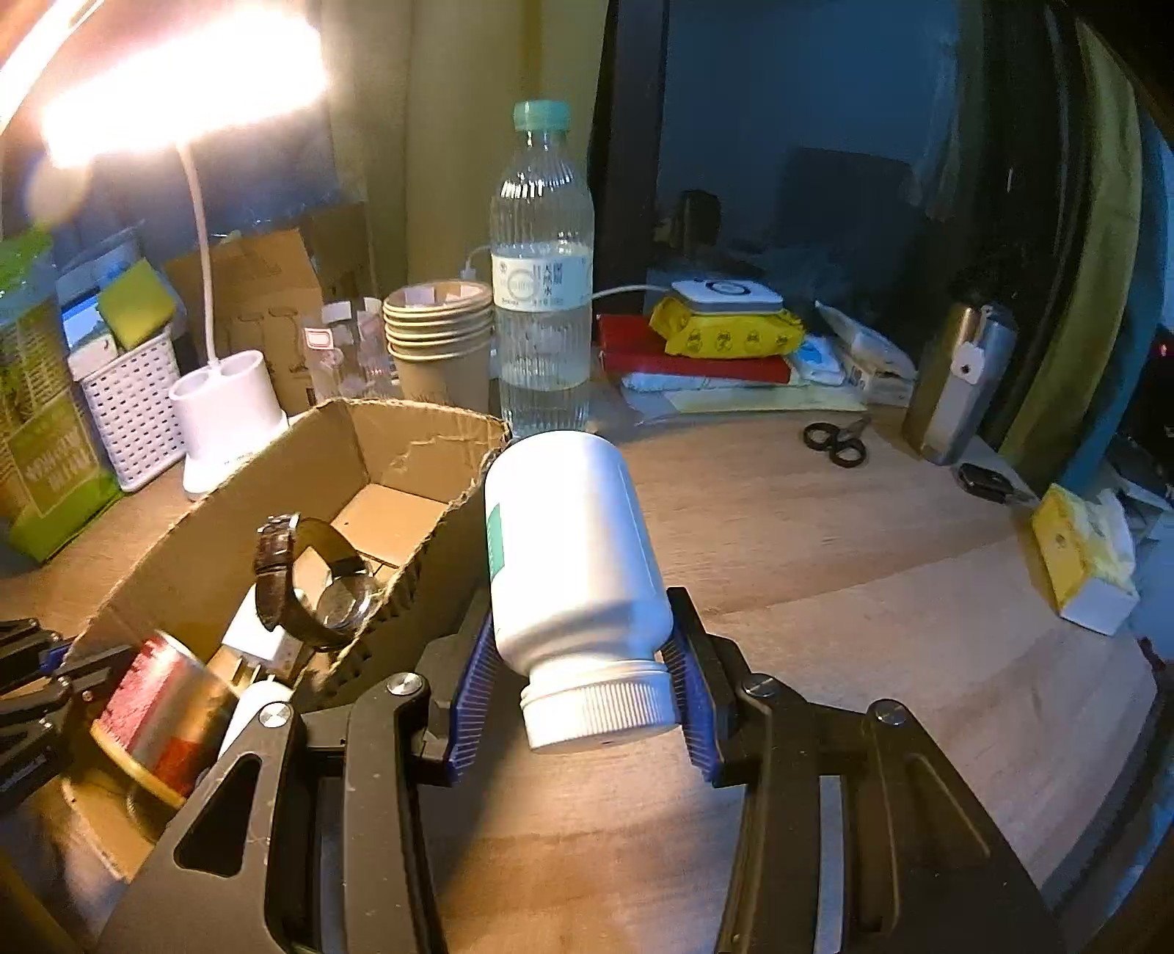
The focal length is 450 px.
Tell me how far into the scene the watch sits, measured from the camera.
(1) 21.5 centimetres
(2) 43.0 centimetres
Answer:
(1)
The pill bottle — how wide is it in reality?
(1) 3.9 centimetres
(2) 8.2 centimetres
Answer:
(1)
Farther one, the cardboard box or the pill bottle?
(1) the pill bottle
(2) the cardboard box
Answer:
(2)
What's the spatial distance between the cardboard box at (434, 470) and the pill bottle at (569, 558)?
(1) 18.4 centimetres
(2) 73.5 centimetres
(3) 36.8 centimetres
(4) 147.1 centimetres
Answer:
(1)
